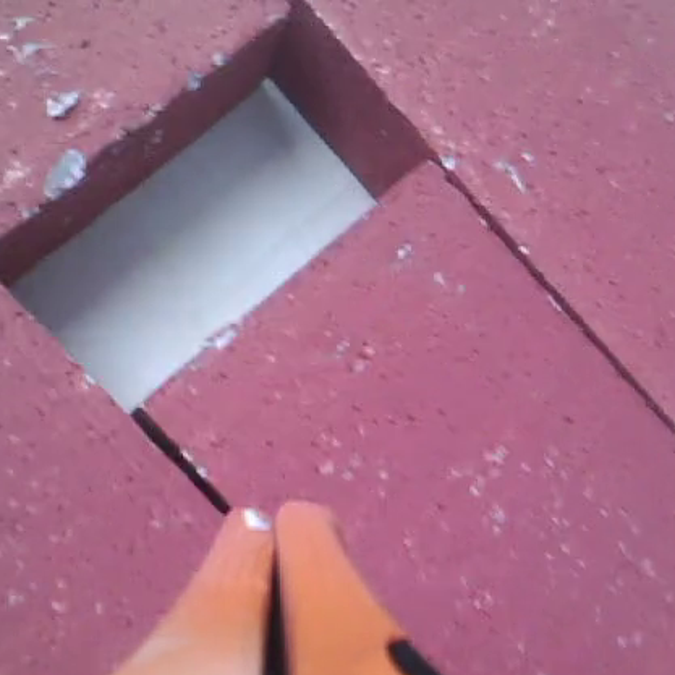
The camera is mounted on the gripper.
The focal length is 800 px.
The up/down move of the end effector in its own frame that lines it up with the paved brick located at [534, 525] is 0.057 m down.
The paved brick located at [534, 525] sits 0.234 m from the camera.
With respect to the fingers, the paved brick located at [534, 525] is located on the right.
